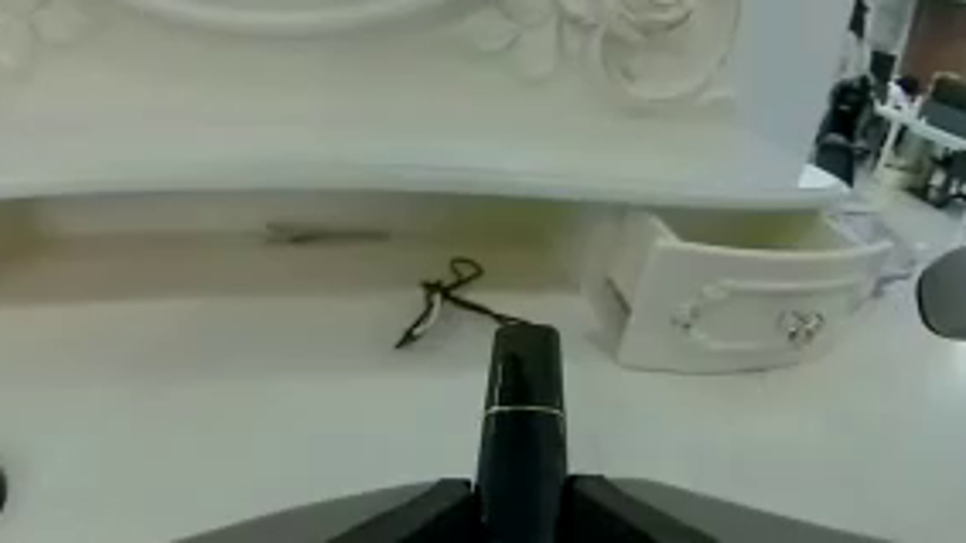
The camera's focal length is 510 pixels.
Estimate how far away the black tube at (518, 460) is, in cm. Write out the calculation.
Real size ≈ 1.9 cm
Edge pixels: (479, 459), (565, 462)
Apparent size = √((565 − 479)² + (462 − 459)²) = 86 px
Distance = focal length × real size ÷ apparent size = 510 × 1.9 ÷ 86 = 11.3 cm
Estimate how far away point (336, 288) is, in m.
0.299
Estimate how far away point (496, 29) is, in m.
0.334
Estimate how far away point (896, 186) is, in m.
4.166
